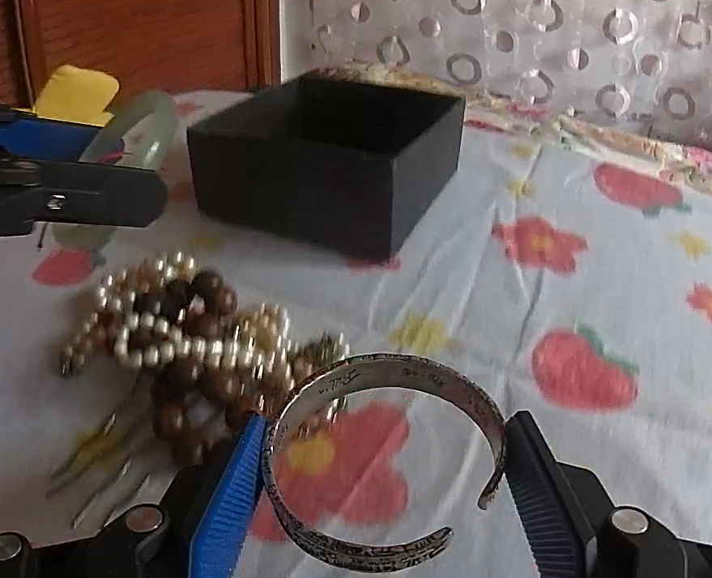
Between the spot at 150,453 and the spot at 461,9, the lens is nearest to the spot at 150,453.
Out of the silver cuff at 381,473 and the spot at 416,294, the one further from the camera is the spot at 416,294.
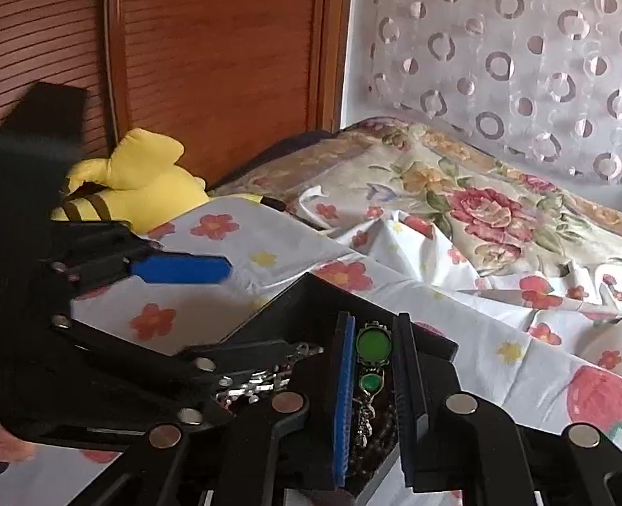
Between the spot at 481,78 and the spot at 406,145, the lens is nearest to the spot at 406,145.
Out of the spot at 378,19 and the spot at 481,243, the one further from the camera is the spot at 378,19.
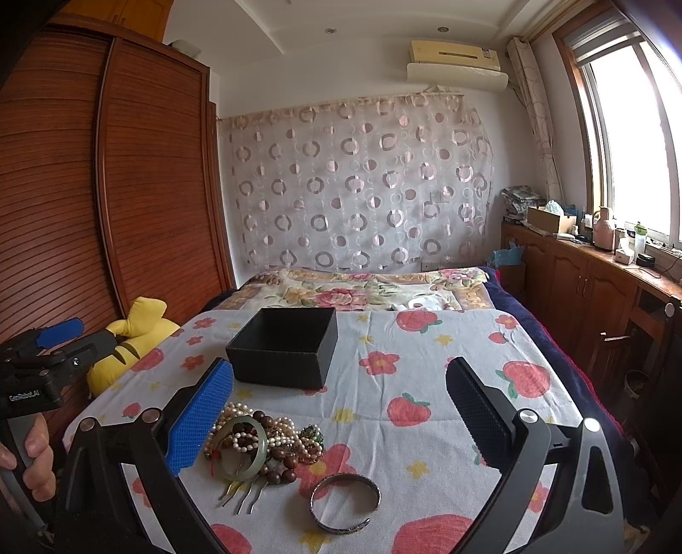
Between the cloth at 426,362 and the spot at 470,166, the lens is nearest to the cloth at 426,362.
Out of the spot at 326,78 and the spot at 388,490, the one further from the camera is the spot at 326,78.
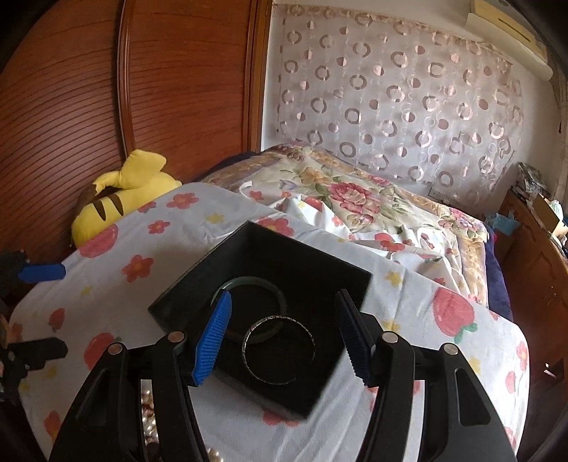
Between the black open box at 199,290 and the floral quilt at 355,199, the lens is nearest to the black open box.
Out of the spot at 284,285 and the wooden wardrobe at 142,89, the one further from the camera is the wooden wardrobe at 142,89.
